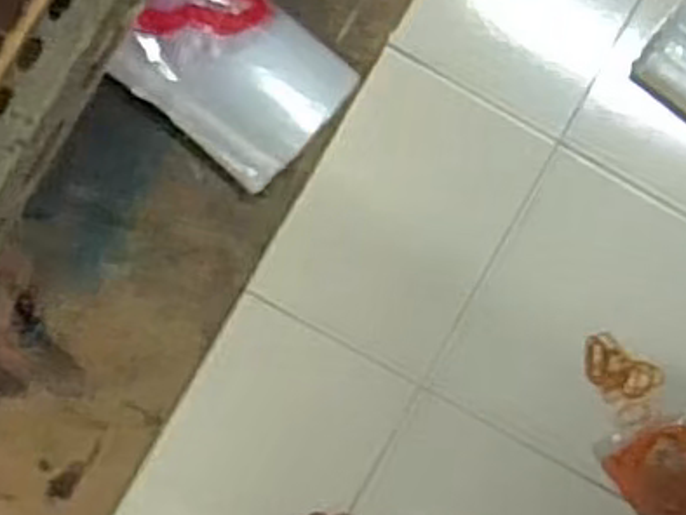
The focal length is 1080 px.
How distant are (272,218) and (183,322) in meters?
0.15

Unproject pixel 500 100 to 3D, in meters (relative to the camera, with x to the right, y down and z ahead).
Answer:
(0.175, -0.176, 1.194)

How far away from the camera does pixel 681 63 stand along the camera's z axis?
3.661 ft

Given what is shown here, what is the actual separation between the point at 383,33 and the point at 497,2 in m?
0.13

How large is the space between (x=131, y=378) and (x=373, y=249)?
0.29 meters

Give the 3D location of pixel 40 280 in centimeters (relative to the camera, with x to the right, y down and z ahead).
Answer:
(-30.8, 2.2, 120.3)

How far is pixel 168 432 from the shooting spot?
1223 mm

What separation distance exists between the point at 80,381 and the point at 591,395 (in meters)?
0.55

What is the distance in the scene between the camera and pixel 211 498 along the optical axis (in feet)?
4.05

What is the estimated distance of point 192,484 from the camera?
1233 mm

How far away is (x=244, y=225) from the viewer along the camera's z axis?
118.3 cm

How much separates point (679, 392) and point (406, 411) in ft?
1.04

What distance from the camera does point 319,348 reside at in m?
1.21

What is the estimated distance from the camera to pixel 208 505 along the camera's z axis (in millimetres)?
1235

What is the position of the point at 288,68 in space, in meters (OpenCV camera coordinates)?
(-0.055, -0.194, 1.124)

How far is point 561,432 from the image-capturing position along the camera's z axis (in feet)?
4.04

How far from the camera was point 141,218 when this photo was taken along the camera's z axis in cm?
118.0

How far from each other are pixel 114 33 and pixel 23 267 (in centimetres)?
72.5
